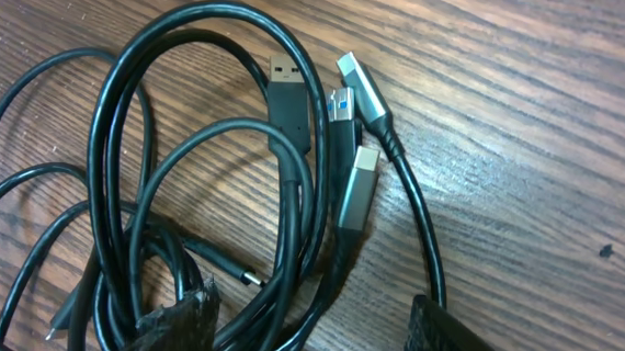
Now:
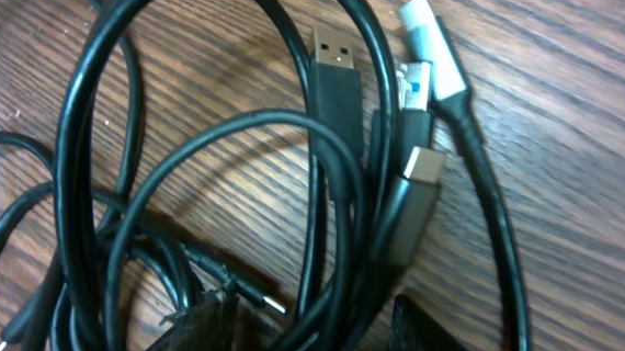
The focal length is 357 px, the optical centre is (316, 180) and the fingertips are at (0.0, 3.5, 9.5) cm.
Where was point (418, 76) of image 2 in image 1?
[345, 97]
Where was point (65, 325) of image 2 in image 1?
[104, 307]
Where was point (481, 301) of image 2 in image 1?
[411, 269]
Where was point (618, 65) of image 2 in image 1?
[496, 92]
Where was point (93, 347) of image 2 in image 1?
[126, 325]
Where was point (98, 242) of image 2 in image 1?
[125, 242]
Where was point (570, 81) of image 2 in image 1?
[464, 105]
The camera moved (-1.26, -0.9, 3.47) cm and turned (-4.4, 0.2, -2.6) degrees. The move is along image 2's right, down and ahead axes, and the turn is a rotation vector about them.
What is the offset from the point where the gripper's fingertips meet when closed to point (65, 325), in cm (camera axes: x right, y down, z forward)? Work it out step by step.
Match in image 1: (104, 307)
Lens distortion: small
Corrected for the turn = (104, 307) rotated by (4.4, -0.2, 2.6) degrees = (102, 268)
Parallax in y = 268 - 325 = -57 px
Pixels from centre = 268 - 180 = 88 px
Depth = (focal length × move down - pixels from centre × move ahead) / parallax = (357 × (-0.9) - 88 × 3.47) / (-57) = (-321.3 - 305.36) / (-57) = -626.66 / (-57) = 11.0 cm
Right of the camera = (x - centre x) × depth / focal length = (65 - 316) × 11.0 / 357 = -7.7 cm
Down from the camera = (y - centre y) × depth / focal length = (325 - 180) × 11.0 / 357 = 4.5 cm
Offset = (right, down, depth) - fingertips = (-7.7, 4.5, 11.0) - (0.0, 3.5, 9.5) = (-7.7, 1.0, 1.5) cm
Between the fingers? no
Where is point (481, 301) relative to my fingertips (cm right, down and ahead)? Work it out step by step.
Match in image 1: (411, 269)
Lens distortion: small
Corrected for the turn = (411, 269) rotated by (4.4, -0.2, 2.6) degrees = (405, 244)
Parallax in x = 405 - 481 = -76 px
Pixels from centre = 405 - 316 = 89 px
Depth = (focal length × move right - pixels from centre × move ahead) / parallax = (357 × (-1.26) - 89 × 3.47) / (-76) = (-449.82 - 308.83) / (-76) = -758.65 / (-76) = 10.0 cm
Right of the camera = (x - centre x) × depth / focal length = (481 - 316) × 10.0 / 357 = 4.6 cm
Down from the camera = (y - centre y) × depth / focal length = (301 - 180) × 10.0 / 357 = 3.4 cm
Offset = (right, down, depth) - fingertips = (4.6, 3.4, 10.0) - (0.0, 3.5, 9.5) = (4.6, -0.1, 0.5) cm
Between the fingers? maybe
